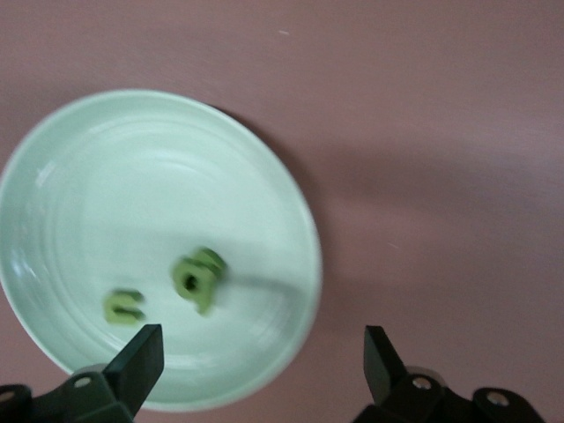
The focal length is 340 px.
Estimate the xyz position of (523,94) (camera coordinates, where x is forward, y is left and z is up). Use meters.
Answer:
(0.186, -0.131, 0.066)

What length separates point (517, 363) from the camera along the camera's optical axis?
221mm

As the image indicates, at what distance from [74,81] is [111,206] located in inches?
3.07

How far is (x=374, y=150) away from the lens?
199mm

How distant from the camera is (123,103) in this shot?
186mm

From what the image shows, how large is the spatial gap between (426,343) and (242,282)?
0.418 ft

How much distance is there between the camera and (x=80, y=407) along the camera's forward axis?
0.090 m

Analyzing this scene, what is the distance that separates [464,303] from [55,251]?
266mm

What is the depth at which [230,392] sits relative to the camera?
0.219 m

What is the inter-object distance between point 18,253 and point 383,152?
0.232 metres

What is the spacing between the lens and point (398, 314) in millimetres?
220

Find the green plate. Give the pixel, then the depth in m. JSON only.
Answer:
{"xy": [133, 176], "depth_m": 0.210}

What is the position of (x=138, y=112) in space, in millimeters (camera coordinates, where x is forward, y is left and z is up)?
(190, 82, 58)

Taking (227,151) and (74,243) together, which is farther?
(74,243)

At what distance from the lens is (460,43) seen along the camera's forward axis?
0.599 ft

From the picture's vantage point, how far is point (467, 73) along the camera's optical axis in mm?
186

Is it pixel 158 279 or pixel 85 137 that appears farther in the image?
pixel 158 279
